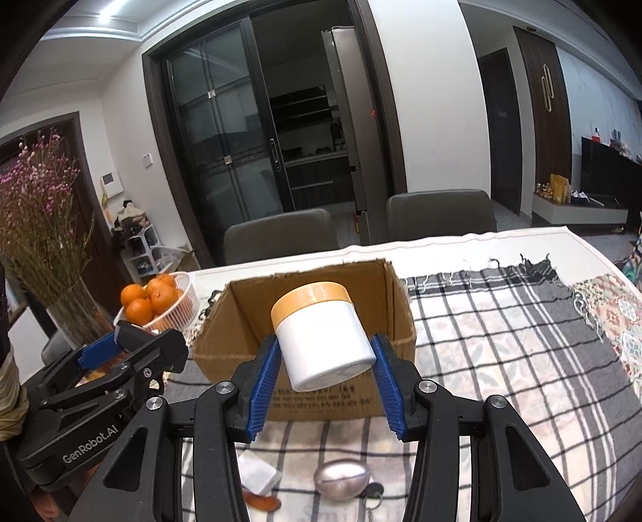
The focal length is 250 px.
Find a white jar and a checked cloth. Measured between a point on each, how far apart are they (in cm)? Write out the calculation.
White jar: at (324, 343), depth ~ 9.5 cm
Checked cloth: at (509, 332), depth ~ 33.0 cm
Difference across the image ~ 32.4 cm
Depth difference = 33.0 - 9.5 = 23.5 cm
Straight-line distance = sqrt(difference across the image**2 + depth difference**2) = sqrt(32.4**2 + 23.5**2) = 40.0 cm
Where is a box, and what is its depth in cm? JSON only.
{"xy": [237, 325], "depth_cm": 34.8}
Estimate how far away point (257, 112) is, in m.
1.249
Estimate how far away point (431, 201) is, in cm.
69.0
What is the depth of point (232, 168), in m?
1.483
